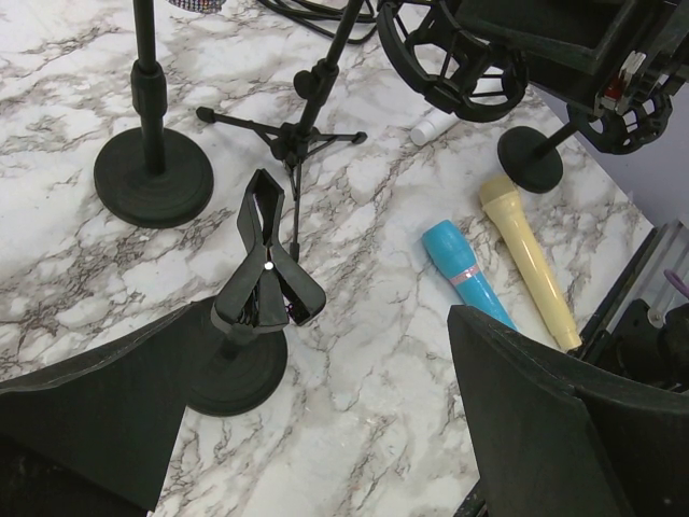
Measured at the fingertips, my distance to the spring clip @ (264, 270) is 5.8 centimeters.
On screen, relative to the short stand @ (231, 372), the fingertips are higher.
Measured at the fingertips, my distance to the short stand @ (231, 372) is 25.5 centimeters.
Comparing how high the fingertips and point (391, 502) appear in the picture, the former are higher.
